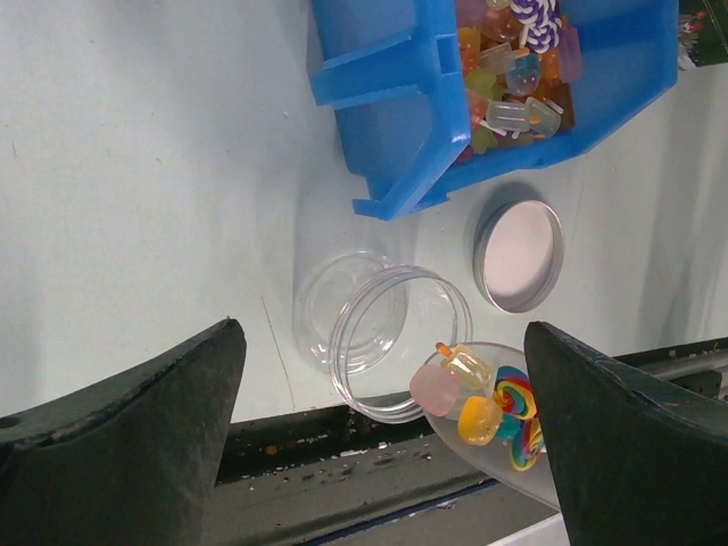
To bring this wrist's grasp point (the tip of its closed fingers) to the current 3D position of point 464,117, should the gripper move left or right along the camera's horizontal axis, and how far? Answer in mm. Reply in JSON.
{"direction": "right", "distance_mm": 32}

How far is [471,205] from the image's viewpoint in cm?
33.4

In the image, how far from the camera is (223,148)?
9.75 inches

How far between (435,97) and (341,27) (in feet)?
0.28

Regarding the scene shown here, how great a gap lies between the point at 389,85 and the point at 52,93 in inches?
5.58

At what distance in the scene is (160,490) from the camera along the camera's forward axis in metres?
0.10

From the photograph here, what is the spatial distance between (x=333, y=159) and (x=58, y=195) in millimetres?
134

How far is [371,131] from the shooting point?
237mm

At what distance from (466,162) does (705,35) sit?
27.7 centimetres

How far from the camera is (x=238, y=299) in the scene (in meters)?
0.27

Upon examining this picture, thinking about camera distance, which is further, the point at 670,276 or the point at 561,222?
the point at 670,276

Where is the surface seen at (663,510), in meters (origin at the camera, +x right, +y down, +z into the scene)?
(0.046, 0.037, 0.073)

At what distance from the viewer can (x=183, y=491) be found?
10.9 cm

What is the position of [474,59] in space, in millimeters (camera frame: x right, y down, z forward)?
(59, -113, 257)

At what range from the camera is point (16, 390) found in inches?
8.85

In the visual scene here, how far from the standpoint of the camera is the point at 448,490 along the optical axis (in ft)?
1.23

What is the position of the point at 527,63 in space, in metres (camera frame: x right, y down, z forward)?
(0.091, -0.117, 0.268)

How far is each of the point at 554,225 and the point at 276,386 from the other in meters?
0.24

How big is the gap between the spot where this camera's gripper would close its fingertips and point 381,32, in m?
0.13

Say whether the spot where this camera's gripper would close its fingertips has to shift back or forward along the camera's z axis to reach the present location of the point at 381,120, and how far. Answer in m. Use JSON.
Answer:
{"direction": "forward", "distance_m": 0.073}

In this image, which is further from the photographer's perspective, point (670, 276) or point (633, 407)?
point (670, 276)

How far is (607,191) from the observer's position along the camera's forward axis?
16.00 inches

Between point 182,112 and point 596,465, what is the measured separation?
0.22 meters

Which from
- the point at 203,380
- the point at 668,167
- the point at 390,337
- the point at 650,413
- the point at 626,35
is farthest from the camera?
the point at 668,167

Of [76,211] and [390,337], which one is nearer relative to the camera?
[76,211]

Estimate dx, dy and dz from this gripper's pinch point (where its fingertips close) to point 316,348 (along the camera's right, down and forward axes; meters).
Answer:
(-0.033, 0.027, 0.147)

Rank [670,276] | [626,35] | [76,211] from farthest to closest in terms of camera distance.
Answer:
1. [670,276]
2. [626,35]
3. [76,211]
